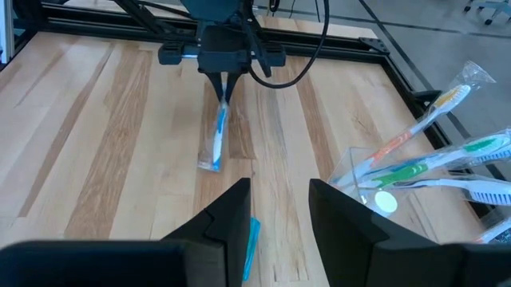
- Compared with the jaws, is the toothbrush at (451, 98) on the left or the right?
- Right.
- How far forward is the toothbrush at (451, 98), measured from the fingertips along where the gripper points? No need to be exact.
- 16 centimeters.
